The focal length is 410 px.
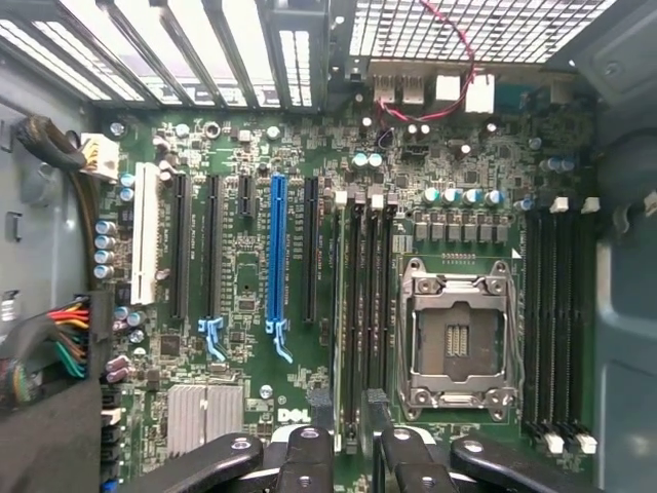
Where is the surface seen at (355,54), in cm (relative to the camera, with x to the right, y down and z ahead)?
(1.6, -11.0, 22.5)

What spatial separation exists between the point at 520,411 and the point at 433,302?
9.4cm

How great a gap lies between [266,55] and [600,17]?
0.155 metres

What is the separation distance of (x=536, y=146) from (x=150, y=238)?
255mm

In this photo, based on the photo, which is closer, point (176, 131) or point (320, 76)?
point (320, 76)

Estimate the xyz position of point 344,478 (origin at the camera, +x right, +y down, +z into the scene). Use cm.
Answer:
(1.1, 14.5, 25.7)

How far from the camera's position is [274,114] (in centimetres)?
26.2

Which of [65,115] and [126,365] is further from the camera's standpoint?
[126,365]

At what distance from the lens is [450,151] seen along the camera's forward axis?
26.3cm

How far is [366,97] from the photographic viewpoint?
0.260 meters

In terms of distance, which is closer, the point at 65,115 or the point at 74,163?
the point at 74,163

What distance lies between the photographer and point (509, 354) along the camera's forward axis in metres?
0.259

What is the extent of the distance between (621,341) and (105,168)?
329mm

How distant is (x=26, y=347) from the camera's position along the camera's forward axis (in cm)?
18.9

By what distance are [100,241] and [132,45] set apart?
0.122 m

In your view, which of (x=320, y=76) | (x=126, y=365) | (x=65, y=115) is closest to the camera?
(x=320, y=76)

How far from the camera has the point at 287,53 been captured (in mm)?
184

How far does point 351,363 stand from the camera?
25.5 cm

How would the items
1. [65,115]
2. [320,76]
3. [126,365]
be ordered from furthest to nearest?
[126,365] → [65,115] → [320,76]

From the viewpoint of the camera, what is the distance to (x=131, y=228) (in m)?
0.256

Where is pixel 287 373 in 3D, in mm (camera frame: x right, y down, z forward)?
(-25, 78, 258)

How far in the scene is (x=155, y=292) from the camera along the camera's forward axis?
0.255 m

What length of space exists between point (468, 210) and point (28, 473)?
0.269 metres
